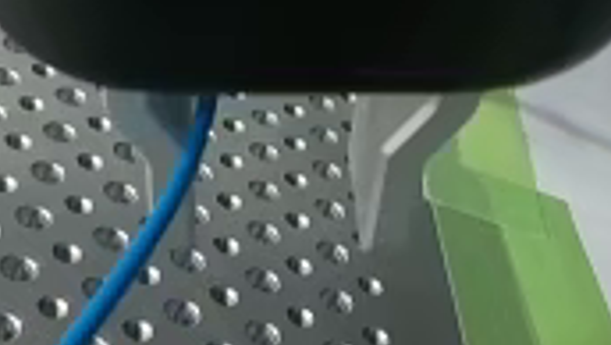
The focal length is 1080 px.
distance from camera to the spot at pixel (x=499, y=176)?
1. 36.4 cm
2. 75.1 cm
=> 1
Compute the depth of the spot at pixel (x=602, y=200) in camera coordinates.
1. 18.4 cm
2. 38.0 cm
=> 2
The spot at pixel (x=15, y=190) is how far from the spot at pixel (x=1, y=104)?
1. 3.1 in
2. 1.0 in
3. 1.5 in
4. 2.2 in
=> 3
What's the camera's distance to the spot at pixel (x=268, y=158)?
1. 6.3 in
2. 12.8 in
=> 2
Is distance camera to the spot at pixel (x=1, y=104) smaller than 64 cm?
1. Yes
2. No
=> 1
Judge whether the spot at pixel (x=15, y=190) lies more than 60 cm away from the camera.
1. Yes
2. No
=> 2
